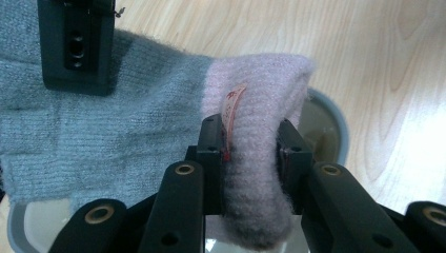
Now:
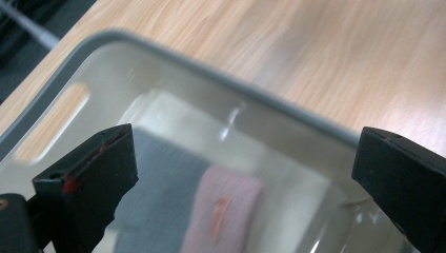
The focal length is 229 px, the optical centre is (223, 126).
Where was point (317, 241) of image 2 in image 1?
hidden
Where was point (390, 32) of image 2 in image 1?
[329, 0]
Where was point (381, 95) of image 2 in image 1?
[331, 54]
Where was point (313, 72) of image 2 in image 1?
[273, 51]
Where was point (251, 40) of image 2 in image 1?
[217, 40]
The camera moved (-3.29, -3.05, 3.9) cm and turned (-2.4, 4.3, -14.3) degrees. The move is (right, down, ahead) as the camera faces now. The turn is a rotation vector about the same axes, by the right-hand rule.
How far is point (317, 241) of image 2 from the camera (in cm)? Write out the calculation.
In image 1: hidden, so can't triangulate
Depth ≈ 18.3 cm
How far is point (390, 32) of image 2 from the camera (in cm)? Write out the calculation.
In image 1: (329, 0)
Lens distortion: small
With the camera's turn undone = (329, 0) rotated by (2.4, -4.3, 14.3) degrees = (339, 20)
Shift in x = 339 - 390 = -51 px
Pixels from centre = 339 - 223 = 116 px
Depth = (focal length * move right - pixels from centre * move ahead) / shift = (229 * (-3.29) - 116 * 3.9) / (-51) = (-753.41 - 452.4) / (-51) = -1205.81 / (-51) = 23.6 cm
